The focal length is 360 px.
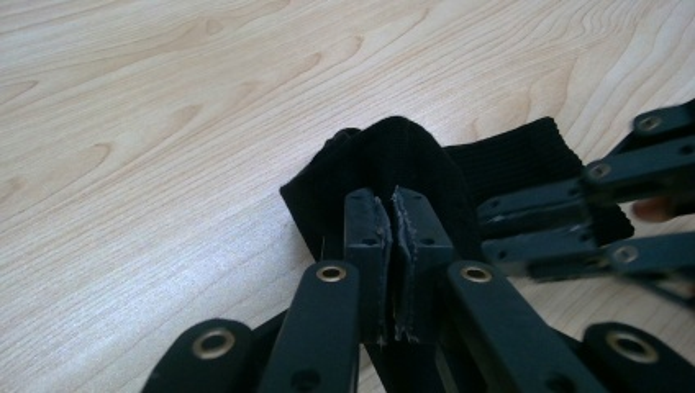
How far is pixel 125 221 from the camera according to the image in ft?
0.548

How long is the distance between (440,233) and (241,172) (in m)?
0.131

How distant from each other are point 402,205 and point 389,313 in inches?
1.10

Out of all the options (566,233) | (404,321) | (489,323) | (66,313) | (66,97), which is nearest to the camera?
(489,323)

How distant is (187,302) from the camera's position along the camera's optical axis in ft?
0.503

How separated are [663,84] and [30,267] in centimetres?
39.2

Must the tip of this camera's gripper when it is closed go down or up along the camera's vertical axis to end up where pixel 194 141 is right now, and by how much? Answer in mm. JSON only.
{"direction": "up", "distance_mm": 37}

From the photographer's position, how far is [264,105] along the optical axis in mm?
208

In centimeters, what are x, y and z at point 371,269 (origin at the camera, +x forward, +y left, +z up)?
(8.0, -0.5, -1.6)

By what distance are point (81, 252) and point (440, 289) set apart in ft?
0.534

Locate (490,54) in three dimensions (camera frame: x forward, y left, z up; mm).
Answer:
(249, -101, 100)

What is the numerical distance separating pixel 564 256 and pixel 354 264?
0.232 feet

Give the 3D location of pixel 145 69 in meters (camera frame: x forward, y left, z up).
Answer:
(0.212, 0.122, 0.077)

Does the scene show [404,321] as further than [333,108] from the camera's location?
No

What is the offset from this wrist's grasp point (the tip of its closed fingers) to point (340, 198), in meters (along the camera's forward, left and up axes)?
(0.003, 0.012, 0.007)

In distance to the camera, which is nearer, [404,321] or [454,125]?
[404,321]

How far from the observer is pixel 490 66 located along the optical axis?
9.58 inches

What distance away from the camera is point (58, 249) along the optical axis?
158mm

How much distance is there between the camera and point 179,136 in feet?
0.631

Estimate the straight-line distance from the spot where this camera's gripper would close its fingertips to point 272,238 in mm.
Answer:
74

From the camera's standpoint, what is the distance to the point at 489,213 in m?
0.133

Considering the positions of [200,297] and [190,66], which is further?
[190,66]

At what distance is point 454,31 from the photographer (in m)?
0.258

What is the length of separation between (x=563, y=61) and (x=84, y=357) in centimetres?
32.5

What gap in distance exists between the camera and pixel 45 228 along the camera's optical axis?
0.532 ft

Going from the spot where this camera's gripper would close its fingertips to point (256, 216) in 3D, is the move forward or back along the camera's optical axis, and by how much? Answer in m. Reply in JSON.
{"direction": "forward", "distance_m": 0.061}

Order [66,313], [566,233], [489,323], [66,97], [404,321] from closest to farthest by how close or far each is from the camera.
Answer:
[489,323], [404,321], [566,233], [66,313], [66,97]
